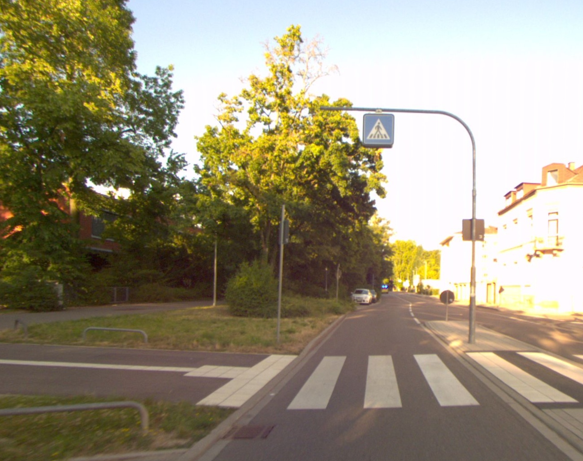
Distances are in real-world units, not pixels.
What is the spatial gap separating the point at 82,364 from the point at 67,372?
80cm

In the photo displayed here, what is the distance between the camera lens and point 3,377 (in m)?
7.69

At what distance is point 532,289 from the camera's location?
29960 millimetres

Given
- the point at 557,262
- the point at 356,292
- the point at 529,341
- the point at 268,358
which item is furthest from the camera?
the point at 356,292

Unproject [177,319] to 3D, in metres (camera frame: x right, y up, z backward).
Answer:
(-4.34, -3.61, -16.91)

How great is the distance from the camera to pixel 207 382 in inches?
280

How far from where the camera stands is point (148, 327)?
1370cm

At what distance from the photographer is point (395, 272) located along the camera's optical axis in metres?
76.7

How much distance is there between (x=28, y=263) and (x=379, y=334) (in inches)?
742

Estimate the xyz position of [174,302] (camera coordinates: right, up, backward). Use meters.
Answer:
(-8.19, -5.43, -31.51)

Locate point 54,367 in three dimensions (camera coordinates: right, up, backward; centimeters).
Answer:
(-447, -270, -855)

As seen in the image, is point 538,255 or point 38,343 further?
point 538,255

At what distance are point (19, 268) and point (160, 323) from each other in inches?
482

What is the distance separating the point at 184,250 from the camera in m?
39.4

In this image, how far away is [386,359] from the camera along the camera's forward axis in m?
8.86

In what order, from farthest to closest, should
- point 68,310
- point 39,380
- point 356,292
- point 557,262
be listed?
1. point 356,292
2. point 557,262
3. point 68,310
4. point 39,380

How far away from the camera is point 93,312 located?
2111cm

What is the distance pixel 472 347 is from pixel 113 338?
940 centimetres

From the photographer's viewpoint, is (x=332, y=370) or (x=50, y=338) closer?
(x=332, y=370)

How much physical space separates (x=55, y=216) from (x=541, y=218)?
104 ft

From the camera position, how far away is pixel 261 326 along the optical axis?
1502 cm

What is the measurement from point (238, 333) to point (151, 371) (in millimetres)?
4777
